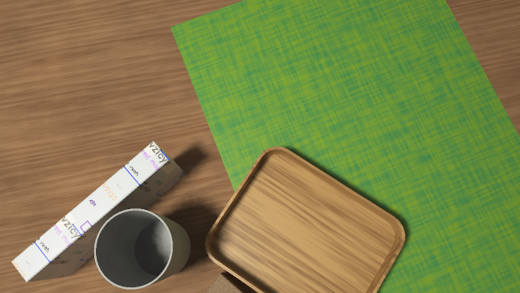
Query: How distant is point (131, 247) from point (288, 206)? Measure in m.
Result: 0.137
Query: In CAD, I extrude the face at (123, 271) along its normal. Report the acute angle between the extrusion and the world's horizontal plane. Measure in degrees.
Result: 1
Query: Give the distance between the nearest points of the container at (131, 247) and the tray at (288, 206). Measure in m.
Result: 0.014
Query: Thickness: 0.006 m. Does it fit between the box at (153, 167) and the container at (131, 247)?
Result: Yes.
